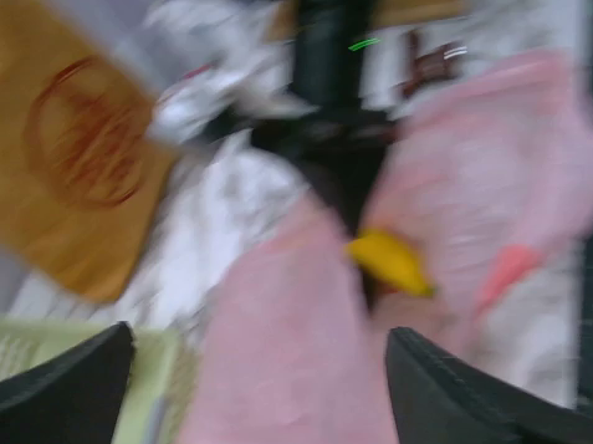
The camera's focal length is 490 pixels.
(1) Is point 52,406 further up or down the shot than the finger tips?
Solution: down
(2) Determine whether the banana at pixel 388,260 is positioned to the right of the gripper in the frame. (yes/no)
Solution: yes
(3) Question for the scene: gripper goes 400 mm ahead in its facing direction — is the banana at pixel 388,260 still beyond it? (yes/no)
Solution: no
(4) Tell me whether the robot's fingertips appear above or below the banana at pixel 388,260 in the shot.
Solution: below
